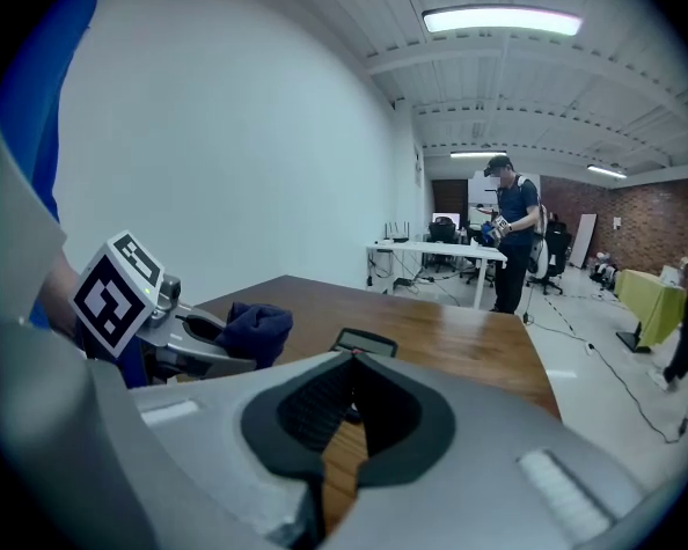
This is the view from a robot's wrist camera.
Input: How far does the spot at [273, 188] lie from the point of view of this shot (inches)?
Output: About 30.5 in.
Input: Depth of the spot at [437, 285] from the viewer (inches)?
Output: About 92.9 in.
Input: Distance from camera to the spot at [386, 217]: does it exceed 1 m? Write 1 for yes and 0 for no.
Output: 1
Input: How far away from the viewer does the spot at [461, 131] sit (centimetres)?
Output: About 220.4 cm.
